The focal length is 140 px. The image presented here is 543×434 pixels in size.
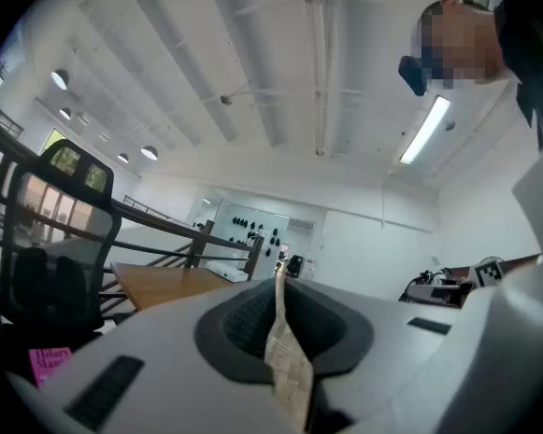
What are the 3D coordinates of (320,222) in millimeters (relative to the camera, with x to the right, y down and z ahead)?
(1543, 185, 4332)

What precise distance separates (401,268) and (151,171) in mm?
8195

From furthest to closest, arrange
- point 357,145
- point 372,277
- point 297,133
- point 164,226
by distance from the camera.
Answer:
point 297,133 > point 357,145 > point 372,277 > point 164,226

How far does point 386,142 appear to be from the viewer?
6.550ft

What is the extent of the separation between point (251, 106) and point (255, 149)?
1261 millimetres

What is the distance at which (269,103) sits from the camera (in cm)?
231.0

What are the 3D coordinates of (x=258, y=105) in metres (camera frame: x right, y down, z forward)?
(-0.263, -2.101, 2.206)

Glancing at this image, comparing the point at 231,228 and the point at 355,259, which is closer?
the point at 355,259

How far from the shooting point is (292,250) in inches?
284.68

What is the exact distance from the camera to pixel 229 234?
5.006 metres

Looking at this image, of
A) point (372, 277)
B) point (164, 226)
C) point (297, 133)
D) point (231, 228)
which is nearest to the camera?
point (164, 226)

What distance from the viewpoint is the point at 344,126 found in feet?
7.005

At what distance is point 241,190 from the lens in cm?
318.0

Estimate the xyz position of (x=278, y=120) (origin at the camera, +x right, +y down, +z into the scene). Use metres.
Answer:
(0.129, -2.088, 2.680)

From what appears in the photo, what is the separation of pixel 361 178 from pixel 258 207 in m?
3.409

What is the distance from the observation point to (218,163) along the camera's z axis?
11.997 ft

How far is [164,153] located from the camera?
4757mm

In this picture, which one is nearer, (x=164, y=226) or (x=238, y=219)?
(x=164, y=226)

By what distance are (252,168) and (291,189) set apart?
1.141 meters

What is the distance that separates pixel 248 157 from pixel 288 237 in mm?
5080

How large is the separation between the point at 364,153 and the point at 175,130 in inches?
209.22

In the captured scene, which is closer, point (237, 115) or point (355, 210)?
point (355, 210)

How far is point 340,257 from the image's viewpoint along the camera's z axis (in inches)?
89.95
